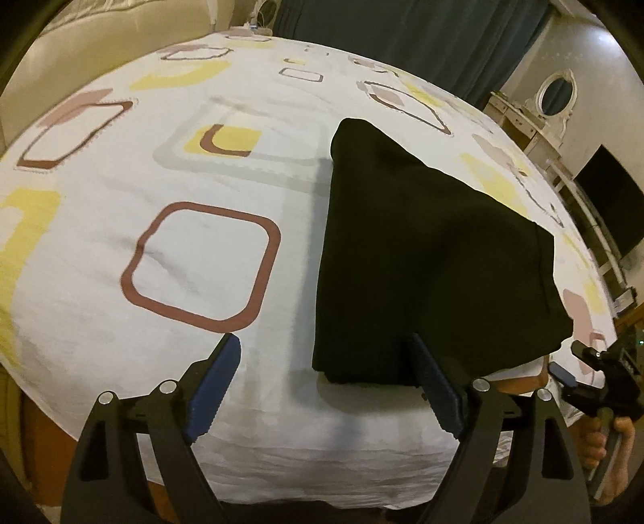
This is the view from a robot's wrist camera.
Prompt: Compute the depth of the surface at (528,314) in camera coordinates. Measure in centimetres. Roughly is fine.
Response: Depth: 17 cm.

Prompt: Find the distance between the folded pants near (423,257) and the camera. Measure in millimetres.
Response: About 157 mm from the camera.

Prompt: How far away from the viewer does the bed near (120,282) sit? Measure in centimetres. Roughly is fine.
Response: I'd estimate 13 cm.

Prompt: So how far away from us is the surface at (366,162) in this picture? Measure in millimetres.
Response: Maybe 194 mm.

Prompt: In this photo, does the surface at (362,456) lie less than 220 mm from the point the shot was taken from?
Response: Yes

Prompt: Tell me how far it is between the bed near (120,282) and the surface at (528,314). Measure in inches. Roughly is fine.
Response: 13 in or so.

